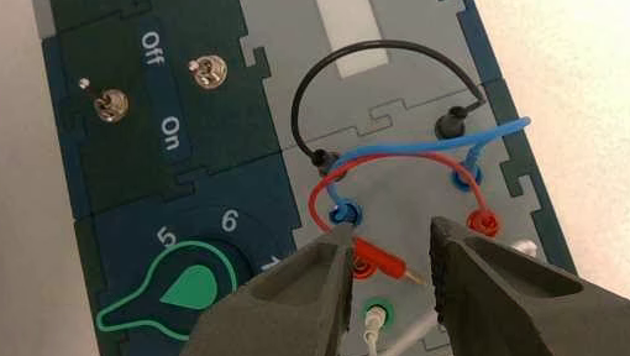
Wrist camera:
The camera sees the point at [444, 30] at a depth of 24.4cm.
From the point at [444, 30] to the point at [388, 116] it is 5.0cm.
The depth of the point at [110, 192] is 26.9cm.
From the viewpoint of this photo, the point at [414, 192] is 23.8cm away.
Looking at the point at [73, 167] and the point at [294, 309], the camera sits closer to the point at [294, 309].
In camera coordinates, the point at [388, 116] has a depth of 24.4cm.
